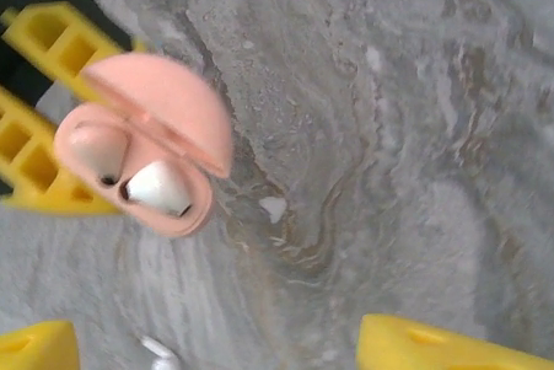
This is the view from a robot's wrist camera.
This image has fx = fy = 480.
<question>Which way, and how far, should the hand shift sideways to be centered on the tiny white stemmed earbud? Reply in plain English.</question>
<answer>I need to move sideways to line up with the tiny white stemmed earbud, and the move is 2.8 cm left.</answer>
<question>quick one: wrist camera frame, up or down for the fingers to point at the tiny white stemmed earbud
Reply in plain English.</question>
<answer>In this camera frame, the fingers aim at the tiny white stemmed earbud once they move down.</answer>
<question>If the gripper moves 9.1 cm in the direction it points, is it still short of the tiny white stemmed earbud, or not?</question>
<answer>Yes.</answer>
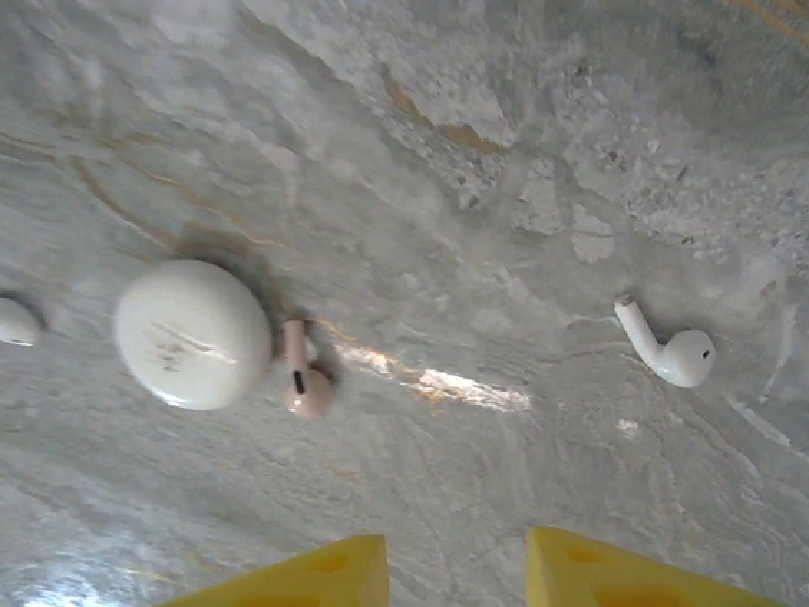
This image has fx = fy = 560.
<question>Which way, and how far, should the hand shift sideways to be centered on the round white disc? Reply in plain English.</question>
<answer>I need to move sideways to line up with the round white disc, and the move is 7.8 cm left.</answer>
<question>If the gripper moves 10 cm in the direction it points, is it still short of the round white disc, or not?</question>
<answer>No.</answer>
